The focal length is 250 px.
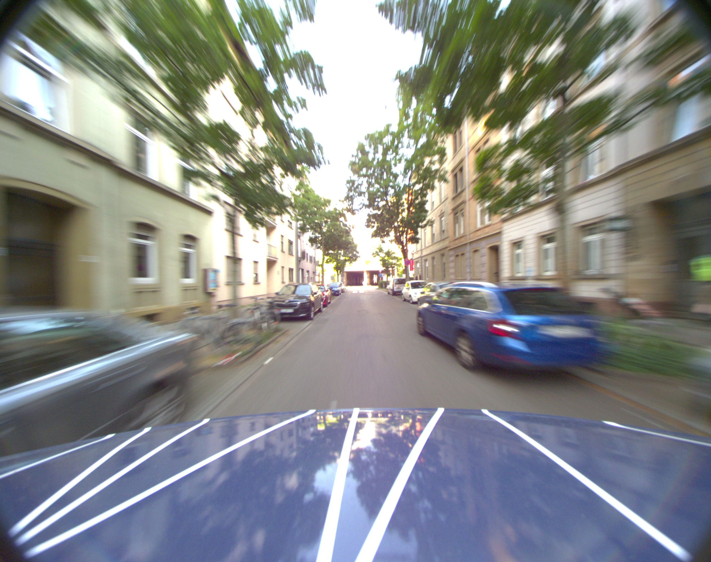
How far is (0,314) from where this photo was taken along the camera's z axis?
4977 mm

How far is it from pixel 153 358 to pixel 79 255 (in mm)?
5730

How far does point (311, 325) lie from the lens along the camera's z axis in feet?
32.3

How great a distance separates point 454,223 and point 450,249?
7.17 ft

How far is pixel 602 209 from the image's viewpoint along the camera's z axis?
8442 mm

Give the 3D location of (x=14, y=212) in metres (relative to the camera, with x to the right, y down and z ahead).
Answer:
(-8.52, -1.77, 6.21)

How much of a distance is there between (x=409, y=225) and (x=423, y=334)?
13378 mm

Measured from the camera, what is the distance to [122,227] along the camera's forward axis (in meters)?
7.09

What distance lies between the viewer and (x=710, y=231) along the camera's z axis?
20.4ft

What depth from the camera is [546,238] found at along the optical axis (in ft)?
36.2

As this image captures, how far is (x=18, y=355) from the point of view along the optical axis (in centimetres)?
158

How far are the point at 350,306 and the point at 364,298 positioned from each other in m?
7.34

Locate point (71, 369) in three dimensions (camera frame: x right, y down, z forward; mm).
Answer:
(-2279, 683, 1994)

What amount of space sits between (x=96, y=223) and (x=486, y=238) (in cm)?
1766

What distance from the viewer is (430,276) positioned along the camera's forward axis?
94.2ft

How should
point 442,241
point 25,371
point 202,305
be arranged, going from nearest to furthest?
point 25,371 → point 202,305 → point 442,241

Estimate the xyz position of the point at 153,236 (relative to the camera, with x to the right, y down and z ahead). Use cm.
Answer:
(-673, -156, 826)

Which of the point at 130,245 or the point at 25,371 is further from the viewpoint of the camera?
the point at 130,245

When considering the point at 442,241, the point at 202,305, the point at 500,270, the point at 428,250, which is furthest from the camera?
the point at 428,250

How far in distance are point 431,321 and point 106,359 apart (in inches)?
210

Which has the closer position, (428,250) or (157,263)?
(157,263)

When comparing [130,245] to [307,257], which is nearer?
[130,245]

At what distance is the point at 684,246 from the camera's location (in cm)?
681
